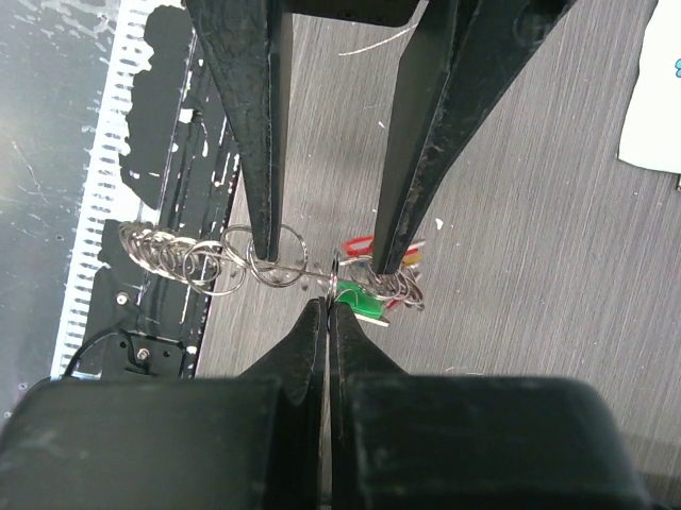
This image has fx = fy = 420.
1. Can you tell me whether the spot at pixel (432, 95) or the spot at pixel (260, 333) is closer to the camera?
the spot at pixel (432, 95)
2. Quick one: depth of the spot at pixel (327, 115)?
380mm
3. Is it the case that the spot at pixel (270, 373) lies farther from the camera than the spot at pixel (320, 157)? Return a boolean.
false
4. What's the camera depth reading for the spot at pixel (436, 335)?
406mm
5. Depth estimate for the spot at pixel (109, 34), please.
360mm
